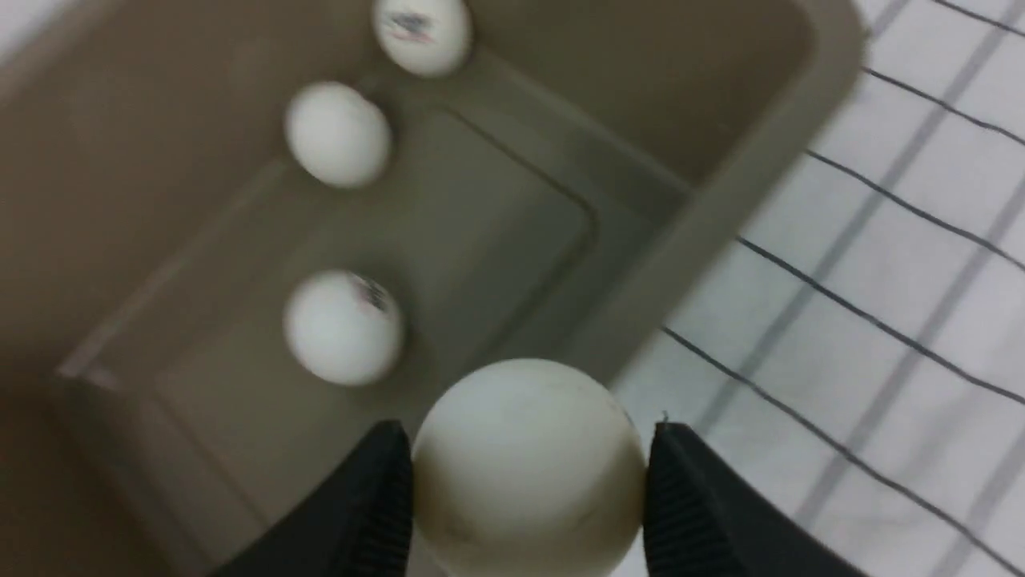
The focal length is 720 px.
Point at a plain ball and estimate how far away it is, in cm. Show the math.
Location: (343, 317)
Endpoints: (288, 300), (399, 355)
Size in the image = √((399 − 288)² + (355 − 300)²) = 124 px
True size ≈ 4.4 cm
Distance from the camera = focal length × true size / size in the image = 720 × 4.4 / 124 = 25.5 cm
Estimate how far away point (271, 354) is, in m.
0.278
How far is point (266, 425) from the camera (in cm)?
26.8
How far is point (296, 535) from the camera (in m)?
0.082
